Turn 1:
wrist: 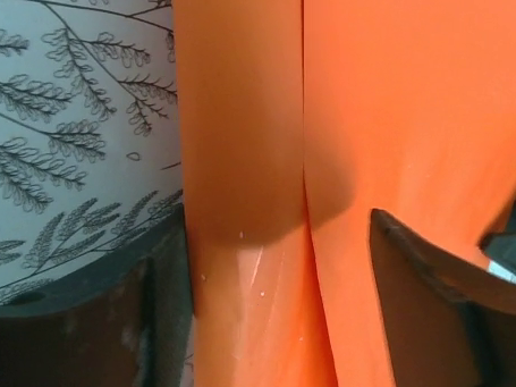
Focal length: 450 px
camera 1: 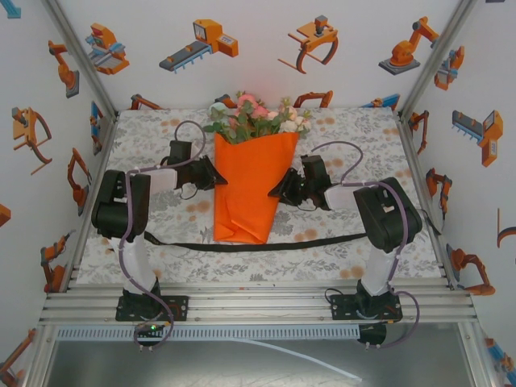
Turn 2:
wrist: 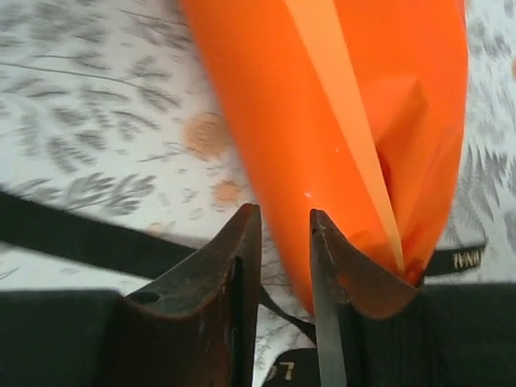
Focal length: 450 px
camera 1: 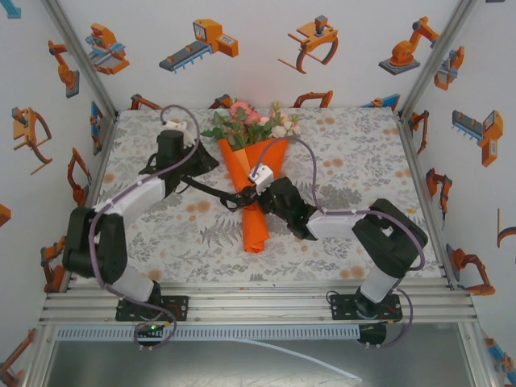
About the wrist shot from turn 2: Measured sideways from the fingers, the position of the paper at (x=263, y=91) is 0.4 inches left.
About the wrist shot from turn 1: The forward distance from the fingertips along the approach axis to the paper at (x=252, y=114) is 0.3 inches.
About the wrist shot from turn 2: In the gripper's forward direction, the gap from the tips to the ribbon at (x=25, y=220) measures 1.4 inches.
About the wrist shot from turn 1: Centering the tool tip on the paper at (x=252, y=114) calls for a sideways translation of 0.4 inches left.
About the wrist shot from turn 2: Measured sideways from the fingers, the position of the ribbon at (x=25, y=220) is 5.1 inches left.
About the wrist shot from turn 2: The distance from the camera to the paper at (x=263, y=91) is 8.8 inches.
